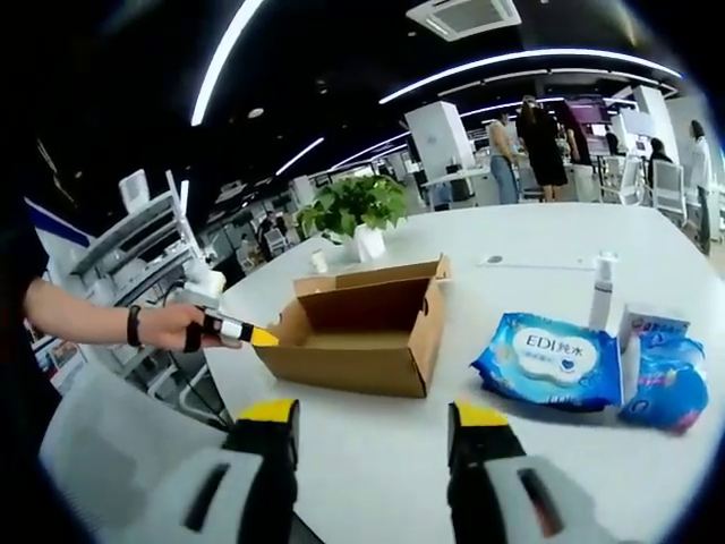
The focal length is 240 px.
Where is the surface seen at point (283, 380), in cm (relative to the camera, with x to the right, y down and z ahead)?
(-16.3, 16.2, 39.4)

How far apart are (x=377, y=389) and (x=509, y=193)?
2.763 metres

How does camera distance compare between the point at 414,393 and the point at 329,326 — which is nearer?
the point at 414,393

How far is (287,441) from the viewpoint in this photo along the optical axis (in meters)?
0.074

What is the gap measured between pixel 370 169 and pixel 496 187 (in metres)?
3.688

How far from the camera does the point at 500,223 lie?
0.714m

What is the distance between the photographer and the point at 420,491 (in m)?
0.165

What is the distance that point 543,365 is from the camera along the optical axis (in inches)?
7.83

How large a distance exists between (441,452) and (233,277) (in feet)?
9.447

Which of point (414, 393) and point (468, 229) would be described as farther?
point (468, 229)

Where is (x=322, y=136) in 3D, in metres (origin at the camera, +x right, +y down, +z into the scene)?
(-1.129, -3.458, 4.413)

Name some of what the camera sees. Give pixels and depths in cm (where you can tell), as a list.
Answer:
- small carton [631,360]
- blue pouch [667,385]
- white spray bottle [603,292]
- blue soft wipes pack [556,360]: 19.4 cm

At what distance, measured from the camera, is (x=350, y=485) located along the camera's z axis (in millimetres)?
191

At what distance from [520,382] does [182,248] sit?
8.103 feet

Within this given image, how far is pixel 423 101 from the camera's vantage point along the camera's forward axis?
13.634 ft

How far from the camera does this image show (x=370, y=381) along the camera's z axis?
29.0 cm

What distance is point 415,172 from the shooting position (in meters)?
5.425

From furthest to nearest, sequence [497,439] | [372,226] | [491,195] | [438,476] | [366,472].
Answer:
[491,195], [372,226], [366,472], [438,476], [497,439]
